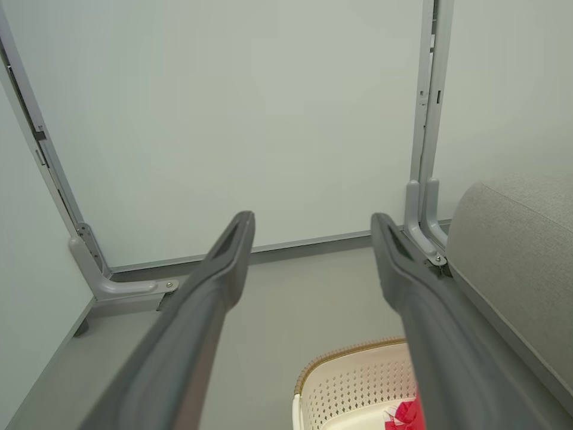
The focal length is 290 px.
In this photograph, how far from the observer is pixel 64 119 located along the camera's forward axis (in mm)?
708

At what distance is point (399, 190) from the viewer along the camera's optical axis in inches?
35.20

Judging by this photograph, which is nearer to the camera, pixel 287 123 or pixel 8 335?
pixel 8 335

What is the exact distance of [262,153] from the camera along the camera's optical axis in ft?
2.616

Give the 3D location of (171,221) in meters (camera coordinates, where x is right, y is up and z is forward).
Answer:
(-0.326, -0.017, 0.856)

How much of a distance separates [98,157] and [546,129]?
4.295 feet

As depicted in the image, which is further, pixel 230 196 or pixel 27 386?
pixel 230 196

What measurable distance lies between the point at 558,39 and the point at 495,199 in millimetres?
599

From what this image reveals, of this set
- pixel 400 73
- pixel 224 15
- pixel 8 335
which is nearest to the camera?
pixel 8 335

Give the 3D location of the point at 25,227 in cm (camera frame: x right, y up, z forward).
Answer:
(-51.7, -2.6, 59.3)

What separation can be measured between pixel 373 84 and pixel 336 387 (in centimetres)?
70.3

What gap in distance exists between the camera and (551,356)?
1.447ft

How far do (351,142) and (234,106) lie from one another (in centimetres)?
33.2

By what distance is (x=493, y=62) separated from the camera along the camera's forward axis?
747mm

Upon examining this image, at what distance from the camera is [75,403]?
623mm

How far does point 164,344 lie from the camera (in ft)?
0.208

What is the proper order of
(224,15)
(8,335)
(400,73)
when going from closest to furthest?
(8,335)
(224,15)
(400,73)

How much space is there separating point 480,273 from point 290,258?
556 mm

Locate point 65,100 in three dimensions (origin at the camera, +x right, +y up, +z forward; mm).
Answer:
(-518, 270, 689)

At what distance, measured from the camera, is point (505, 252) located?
52.1 centimetres

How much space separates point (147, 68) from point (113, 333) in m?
0.670

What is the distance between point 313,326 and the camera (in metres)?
0.729
